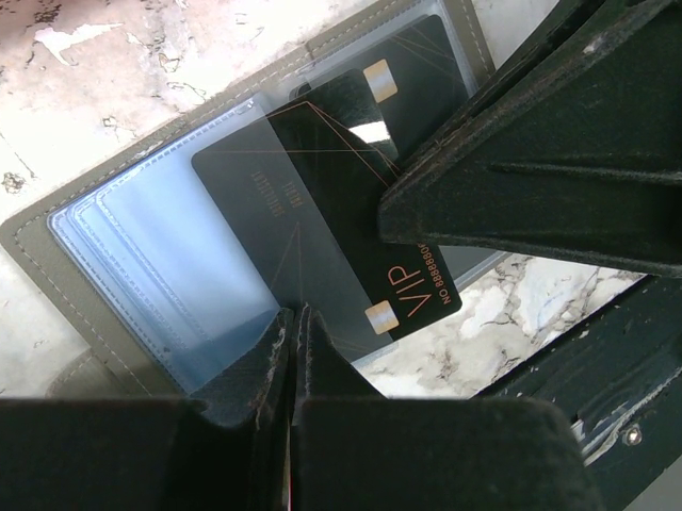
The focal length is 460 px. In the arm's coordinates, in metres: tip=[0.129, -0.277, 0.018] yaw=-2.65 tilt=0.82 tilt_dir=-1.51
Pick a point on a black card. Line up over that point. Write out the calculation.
Black card: at (339, 208)
Spot straight below the gripper: (287, 311)
Error right in the picture ≈ 0.011 m
Error up in the picture ≈ 0.036 m
Picture right, in the arm's axes = (cos(yaw), sin(yaw)) = (cos(-2.65), sin(-2.65)) = (-0.882, -0.472)
Picture up, in the arm's axes = (-sin(yaw), cos(yaw)) = (0.472, -0.882)
Move = error right × picture right + error up × picture up = 0.011 × (-0.882, -0.472) + 0.036 × (0.472, -0.882) = (0.007, -0.037) m
Target = tip + move = (0.129, -0.277) + (0.007, -0.037) = (0.136, -0.314) m
Length of the move = √(0.007² + (-0.037)²) = 0.038 m
Lined up before the move (within 0.02 m)? 0.038 ≥ 0.02, so no
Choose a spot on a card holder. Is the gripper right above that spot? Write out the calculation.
Card holder: at (41, 241)
Spot straight below the gripper: (287, 311)
Error right in the picture ≈ -0.071 m
Error up in the picture ≈ 0.028 m
Picture right, in the arm's axes = (cos(yaw), sin(yaw)) = (cos(-2.65), sin(-2.65)) = (-0.882, -0.472)
Picture up, in the arm's axes = (-sin(yaw), cos(yaw)) = (0.472, -0.882)
Move = error right × picture right + error up × picture up = -0.071 × (-0.882, -0.472) + 0.028 × (0.472, -0.882) = (0.076, 0.009) m
Target = tip + move = (0.129, -0.277) + (0.076, 0.009) = (0.205, -0.268) m
Length of the move = √(0.076² + 0.009²) = 0.077 m
Lined up (within 0.02 m)? 0.077 ≥ 0.02, so no
